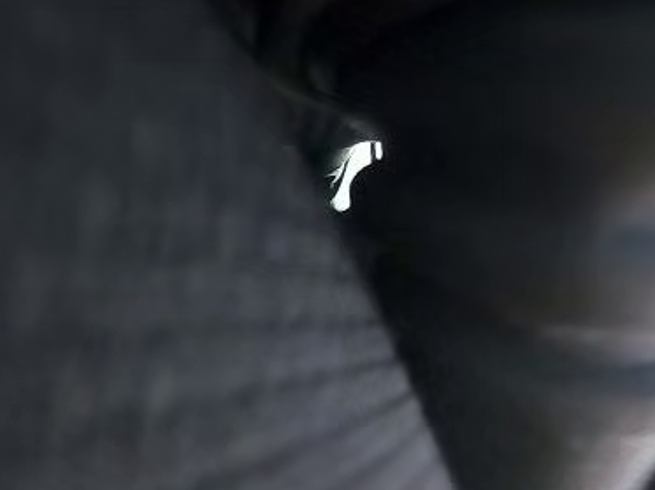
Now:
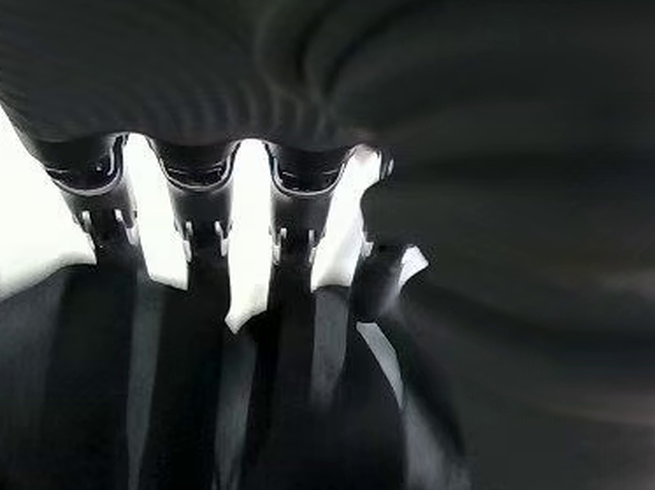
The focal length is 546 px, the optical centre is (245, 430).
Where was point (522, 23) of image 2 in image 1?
on the gripper
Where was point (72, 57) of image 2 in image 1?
on the gripper
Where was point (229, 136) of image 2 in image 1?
moved
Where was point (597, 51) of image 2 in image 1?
on the gripper
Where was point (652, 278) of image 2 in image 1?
on the gripper
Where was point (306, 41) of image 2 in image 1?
on the gripper
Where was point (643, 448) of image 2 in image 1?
on the gripper
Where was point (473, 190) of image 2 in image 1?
on the gripper
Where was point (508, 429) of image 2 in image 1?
on the gripper
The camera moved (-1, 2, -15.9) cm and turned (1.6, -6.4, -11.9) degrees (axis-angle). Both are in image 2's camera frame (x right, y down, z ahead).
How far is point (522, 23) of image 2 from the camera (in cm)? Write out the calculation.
In image 1: it moves with the camera, so can't triangulate
Depth by eye ≈ 4.0 cm
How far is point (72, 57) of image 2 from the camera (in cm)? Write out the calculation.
In image 1: it moves with the camera, so can't triangulate
Depth by eye ≈ 6.8 cm
